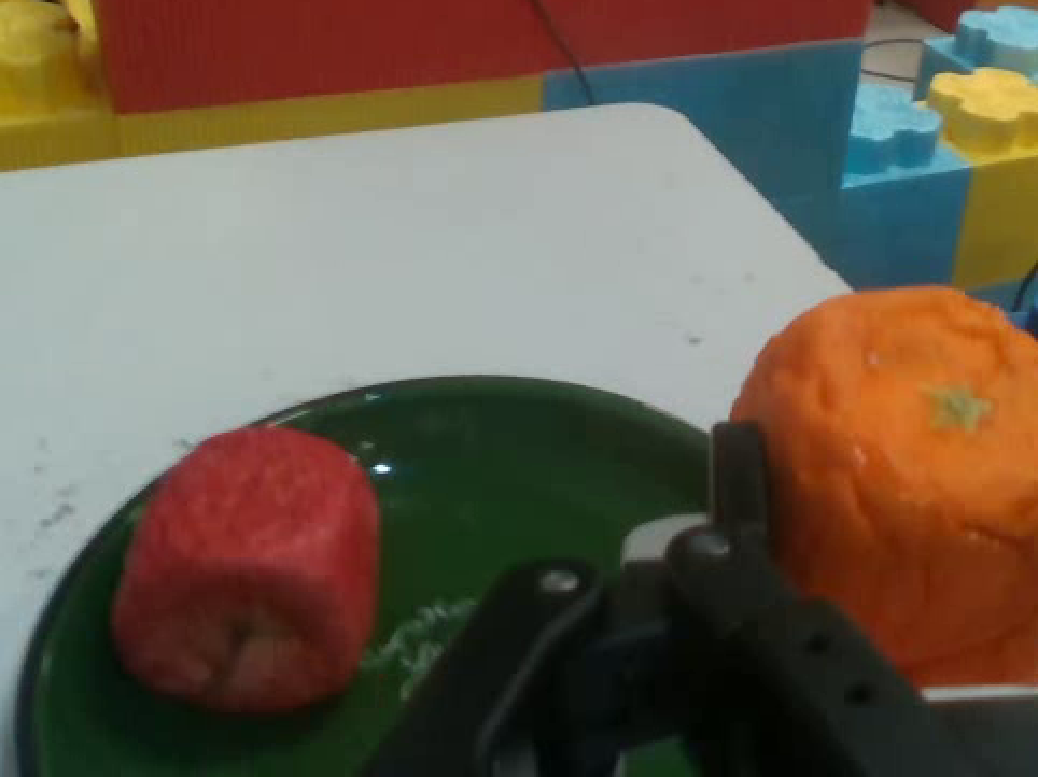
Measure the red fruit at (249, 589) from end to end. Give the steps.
True span ≈ 8.0 cm
Opposite edges: (218, 710), (292, 429)
Span in the image = √((292 - 218)² + (710 - 429)²) = 291 px
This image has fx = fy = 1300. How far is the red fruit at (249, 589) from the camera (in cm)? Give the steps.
Distance from the camera = focal length · true span / span in the image = 1300 · 8.0 / 291 = 35.7 cm
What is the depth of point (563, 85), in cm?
101.4
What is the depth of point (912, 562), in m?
0.161
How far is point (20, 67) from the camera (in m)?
0.868
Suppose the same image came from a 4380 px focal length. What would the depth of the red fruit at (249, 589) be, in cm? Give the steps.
Distance from the camera = focal length · true span / span in the image = 4380 · 8.0 / 291 = 120.4 cm
